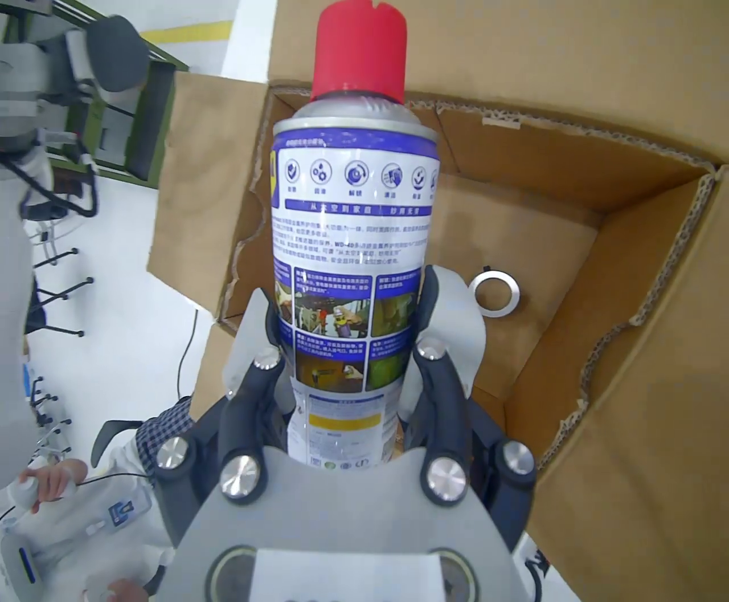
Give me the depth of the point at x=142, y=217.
Approx. 165 cm.
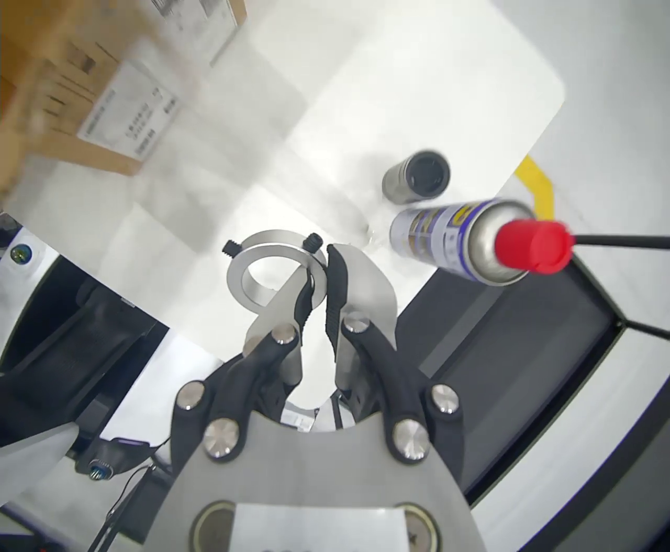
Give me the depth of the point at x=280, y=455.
Approx. 6 cm.
